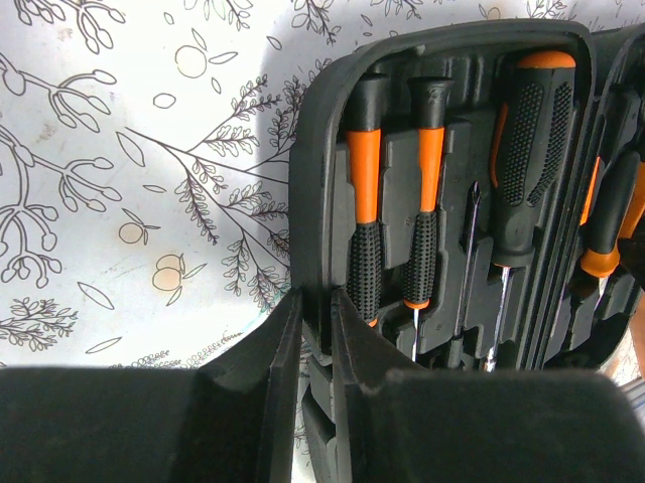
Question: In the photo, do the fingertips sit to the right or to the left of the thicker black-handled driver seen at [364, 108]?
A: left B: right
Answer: A

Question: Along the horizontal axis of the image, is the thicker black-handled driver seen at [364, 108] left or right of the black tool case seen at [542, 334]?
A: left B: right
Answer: A

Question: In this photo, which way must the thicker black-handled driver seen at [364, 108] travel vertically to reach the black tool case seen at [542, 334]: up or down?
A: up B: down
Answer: B

